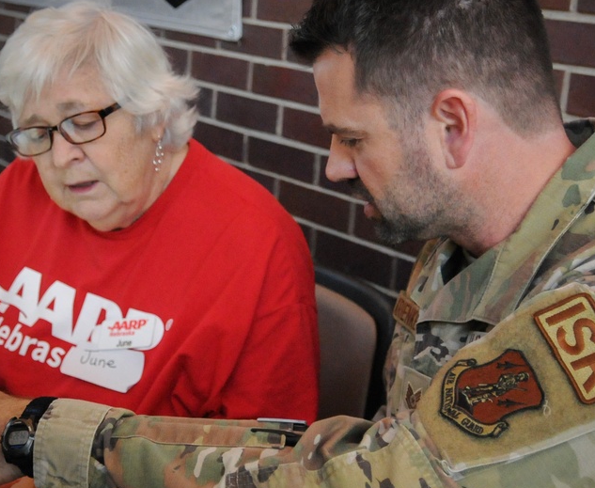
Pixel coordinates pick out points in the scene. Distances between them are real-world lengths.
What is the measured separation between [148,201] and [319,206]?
0.73 m

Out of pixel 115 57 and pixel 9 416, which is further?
pixel 115 57

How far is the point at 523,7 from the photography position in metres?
1.20

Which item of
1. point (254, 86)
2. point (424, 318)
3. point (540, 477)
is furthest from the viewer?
point (254, 86)

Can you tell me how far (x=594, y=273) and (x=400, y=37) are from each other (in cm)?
39

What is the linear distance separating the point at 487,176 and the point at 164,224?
80 cm

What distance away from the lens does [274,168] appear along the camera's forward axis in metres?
2.59

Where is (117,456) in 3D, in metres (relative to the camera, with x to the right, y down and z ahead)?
(-0.20, 0.23, 0.99)

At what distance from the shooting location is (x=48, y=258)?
6.18 feet

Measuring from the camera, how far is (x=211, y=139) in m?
2.81

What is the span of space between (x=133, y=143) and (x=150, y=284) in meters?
0.28

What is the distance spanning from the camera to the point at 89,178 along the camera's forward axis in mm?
1777

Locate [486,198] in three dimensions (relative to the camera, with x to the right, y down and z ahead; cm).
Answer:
(25, -6, 120)

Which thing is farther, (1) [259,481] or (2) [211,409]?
(2) [211,409]

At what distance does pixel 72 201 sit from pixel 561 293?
1134 mm

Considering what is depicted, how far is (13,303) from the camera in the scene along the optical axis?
1.88 meters

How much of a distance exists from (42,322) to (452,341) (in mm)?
908

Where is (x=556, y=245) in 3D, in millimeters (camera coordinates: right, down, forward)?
(331, 2, 1146)

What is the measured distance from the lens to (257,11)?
2550mm

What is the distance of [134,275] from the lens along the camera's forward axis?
175 centimetres

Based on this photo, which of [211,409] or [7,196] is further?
[7,196]

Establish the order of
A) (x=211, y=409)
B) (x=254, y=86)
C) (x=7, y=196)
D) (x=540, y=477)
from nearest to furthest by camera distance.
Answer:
1. (x=540, y=477)
2. (x=211, y=409)
3. (x=7, y=196)
4. (x=254, y=86)

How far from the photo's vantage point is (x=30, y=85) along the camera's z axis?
1.75 metres
